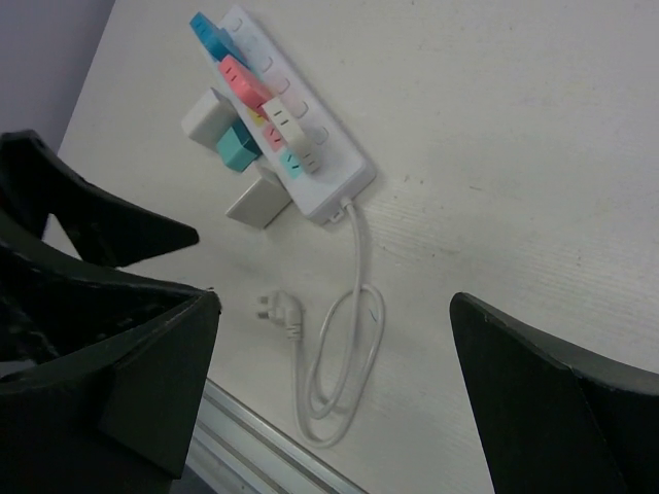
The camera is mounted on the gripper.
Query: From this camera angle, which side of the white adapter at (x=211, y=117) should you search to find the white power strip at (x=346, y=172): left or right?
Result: right
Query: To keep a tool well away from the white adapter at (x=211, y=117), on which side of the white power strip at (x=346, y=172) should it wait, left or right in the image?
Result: right
